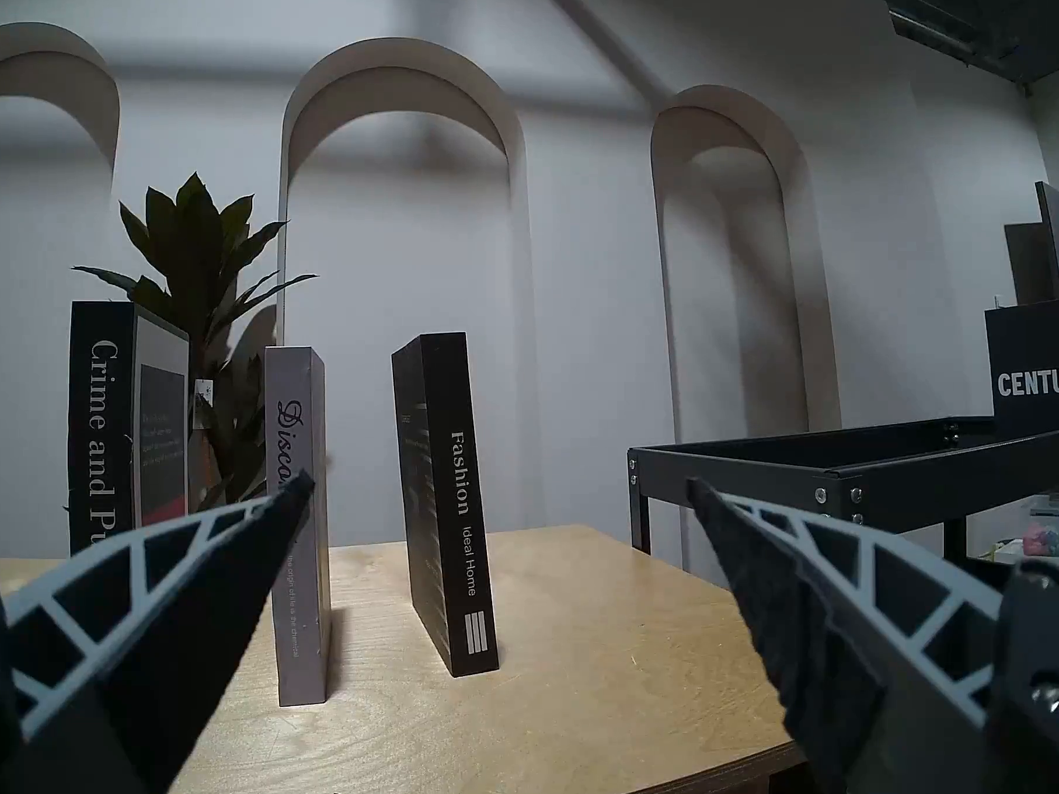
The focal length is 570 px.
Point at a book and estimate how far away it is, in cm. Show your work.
Pixel: (292, 366)
Edges: (292, 346), (302, 704)
Apparent size = sqrt((302 - 292)^2 + (704 - 346)^2) = 358 px
Actual size ≈ 23.9 cm
Distance = focal length * actual size / apparent size = 570 * 23.9 / 358 = 38.1 cm
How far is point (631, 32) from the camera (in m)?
2.133
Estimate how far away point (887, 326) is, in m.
2.299
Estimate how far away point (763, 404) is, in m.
2.295
